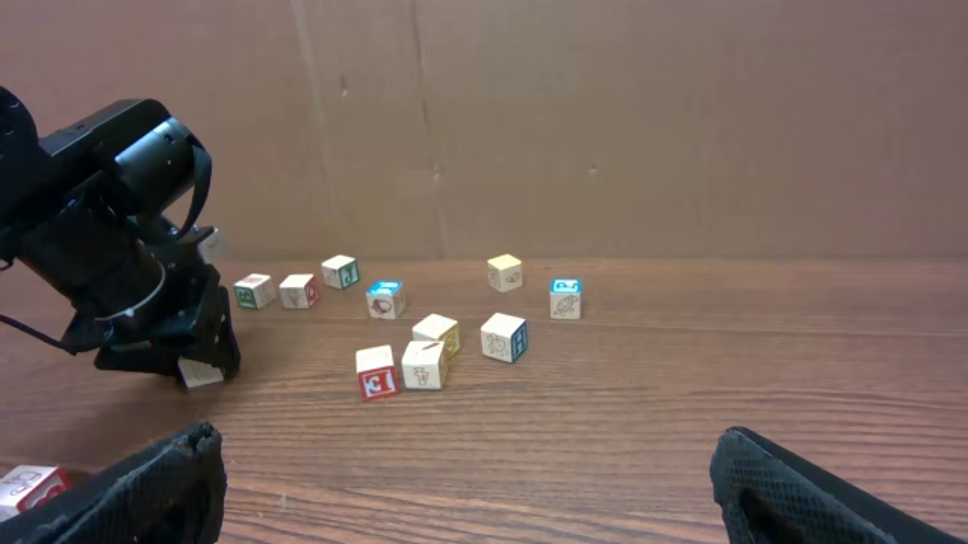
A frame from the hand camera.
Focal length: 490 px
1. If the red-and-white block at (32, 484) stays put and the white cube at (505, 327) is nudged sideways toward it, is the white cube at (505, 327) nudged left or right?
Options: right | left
left
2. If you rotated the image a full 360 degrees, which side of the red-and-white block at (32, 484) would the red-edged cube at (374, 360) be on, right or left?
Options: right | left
right
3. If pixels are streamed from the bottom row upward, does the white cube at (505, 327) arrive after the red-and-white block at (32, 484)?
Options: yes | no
yes
